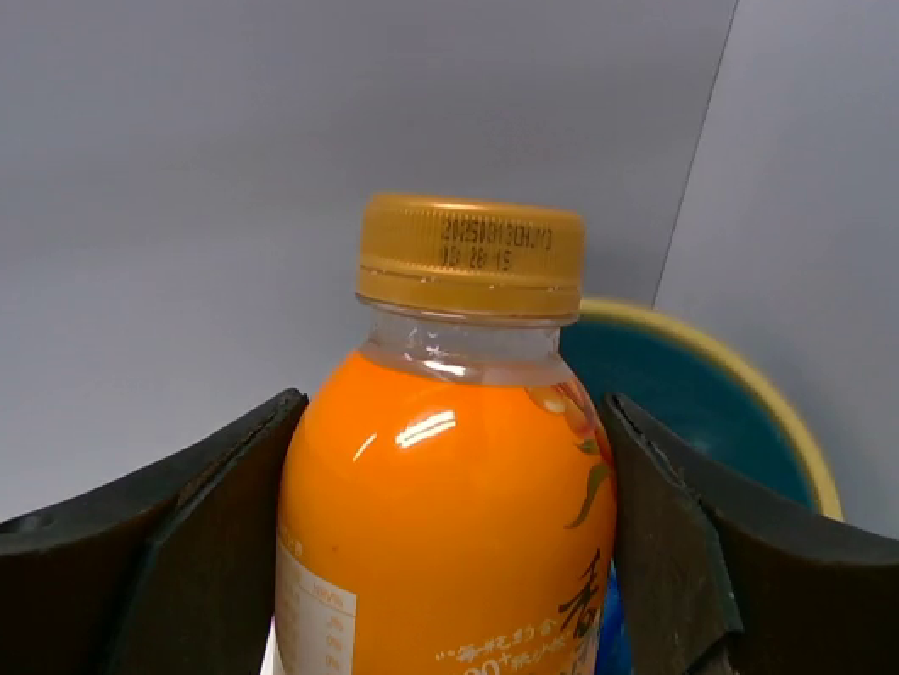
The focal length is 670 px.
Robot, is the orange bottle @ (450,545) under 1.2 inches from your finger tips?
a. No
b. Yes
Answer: a
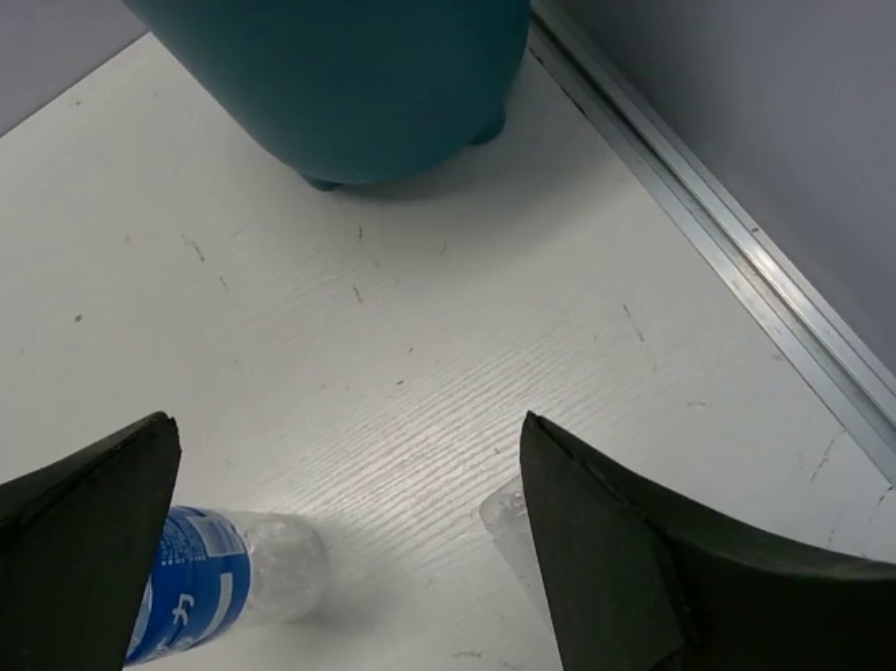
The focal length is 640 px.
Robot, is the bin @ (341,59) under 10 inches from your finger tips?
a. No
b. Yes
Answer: b
